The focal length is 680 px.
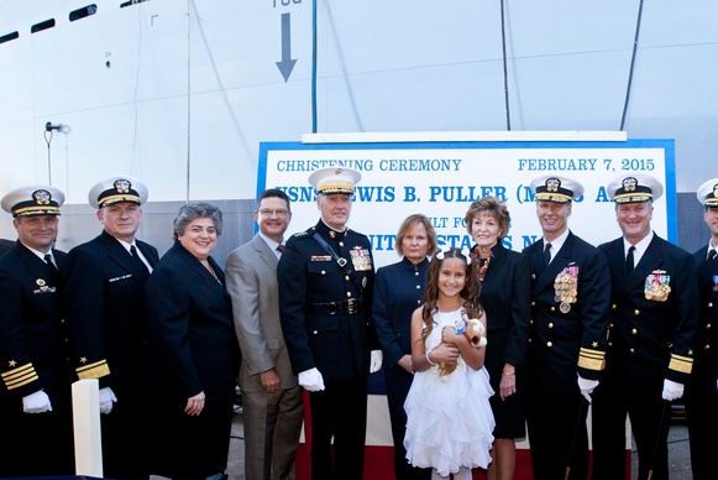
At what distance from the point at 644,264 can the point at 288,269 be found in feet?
5.41

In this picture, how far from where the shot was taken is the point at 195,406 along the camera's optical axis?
316 cm

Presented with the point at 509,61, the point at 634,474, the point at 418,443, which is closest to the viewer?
the point at 418,443

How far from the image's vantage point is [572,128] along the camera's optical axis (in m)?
6.15

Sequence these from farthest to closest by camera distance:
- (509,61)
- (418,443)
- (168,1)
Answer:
1. (168,1)
2. (509,61)
3. (418,443)

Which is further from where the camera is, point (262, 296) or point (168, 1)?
point (168, 1)

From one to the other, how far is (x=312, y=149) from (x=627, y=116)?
320 cm

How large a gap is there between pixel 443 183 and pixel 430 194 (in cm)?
10

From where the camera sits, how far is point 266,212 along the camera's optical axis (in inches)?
137

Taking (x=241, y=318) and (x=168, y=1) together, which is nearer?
(x=241, y=318)

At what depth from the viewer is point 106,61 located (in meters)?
9.57

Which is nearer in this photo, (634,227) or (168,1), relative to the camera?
(634,227)

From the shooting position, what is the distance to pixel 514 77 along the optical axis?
20.9 ft

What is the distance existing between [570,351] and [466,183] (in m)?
1.42

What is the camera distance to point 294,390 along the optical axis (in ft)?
11.2

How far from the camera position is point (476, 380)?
9.52 feet

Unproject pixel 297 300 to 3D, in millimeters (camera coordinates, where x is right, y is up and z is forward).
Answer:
(-276, -277, 3168)

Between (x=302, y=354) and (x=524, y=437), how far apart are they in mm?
1209

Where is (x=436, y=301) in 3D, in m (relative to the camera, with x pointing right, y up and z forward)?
(0.35, -0.27, 2.97)

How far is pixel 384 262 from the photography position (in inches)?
163

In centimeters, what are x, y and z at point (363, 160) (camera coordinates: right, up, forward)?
(4, 49, 426)

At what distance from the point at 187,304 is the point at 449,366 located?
47.5 inches

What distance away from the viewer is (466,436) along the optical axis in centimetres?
286
